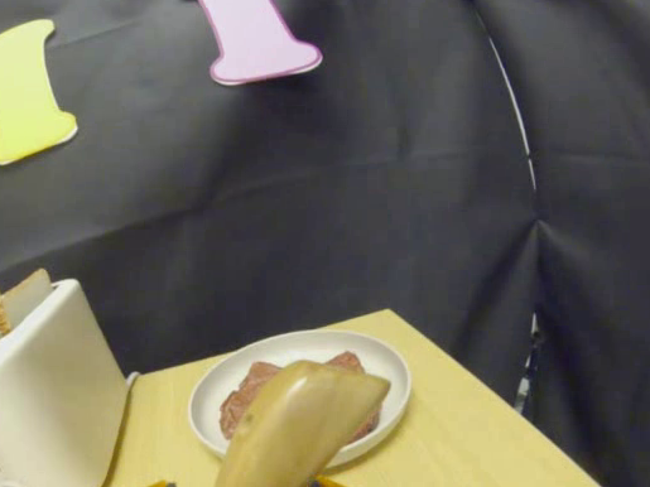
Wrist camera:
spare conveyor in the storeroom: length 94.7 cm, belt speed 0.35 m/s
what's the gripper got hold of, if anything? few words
a smooth, light wooden object
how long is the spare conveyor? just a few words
94.7 cm
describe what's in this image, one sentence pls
A smooth wooden object is held in front of a white plate of reddish-brown, meat-like pieces on a light wood table, with a white toaster at the left and a black sheet hung behind.
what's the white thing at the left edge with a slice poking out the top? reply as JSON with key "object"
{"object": "toaster"}
Is the spot seen at (263, 471) more than 4 cm from where the picture was taken?
Yes
please estimate depth for the white toaster seen at (25, 410)
~19.5 cm
Distance, the spot seen at (263, 471) to the white toaster seen at (25, 410)?
~21.8 cm
Please report the distance between the lens and the point at (473, 207).
~70.9 cm
